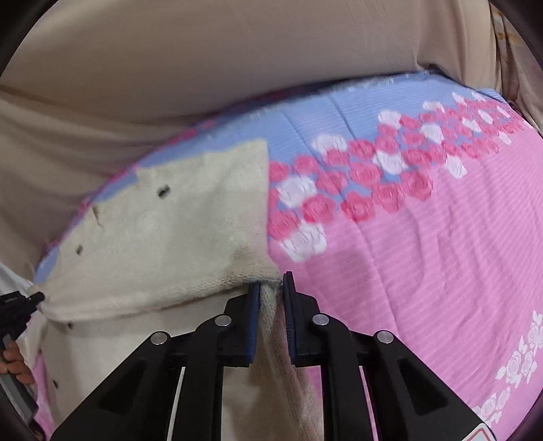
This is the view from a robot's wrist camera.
distance from camera to point <349, 173> in centimeters? Round it. Just the number.
15
Camera distance of point <443, 209> in centimeters? Round it. Just the number.
11
From where the camera is, is point <125, 265> the more distant one compared to point <270, 273>? Yes or no?
yes
Is the distance from the camera to point <323, 71> smaller than the distance from the camera to point <381, 232>? Yes or no?
no
Looking at this photo, what's the depth of point <247, 143> in centimeters? Round it. Just the number.
21
